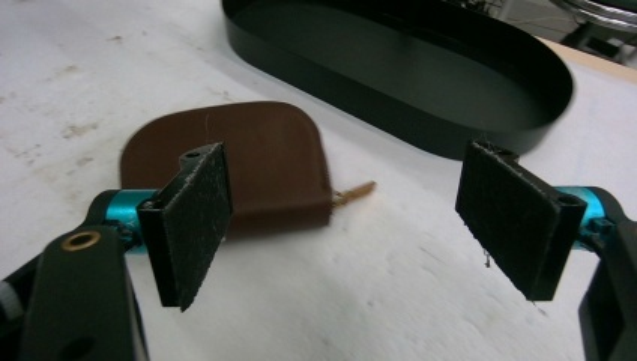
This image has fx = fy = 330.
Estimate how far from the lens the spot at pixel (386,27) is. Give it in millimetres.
324 millimetres
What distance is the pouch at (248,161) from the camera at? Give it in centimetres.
17.1 centimetres
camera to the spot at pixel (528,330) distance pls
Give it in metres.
0.155 metres
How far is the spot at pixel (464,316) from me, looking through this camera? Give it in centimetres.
15.7 centimetres
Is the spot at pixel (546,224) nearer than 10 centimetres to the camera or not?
Yes
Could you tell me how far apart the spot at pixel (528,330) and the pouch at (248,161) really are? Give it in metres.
0.160 metres
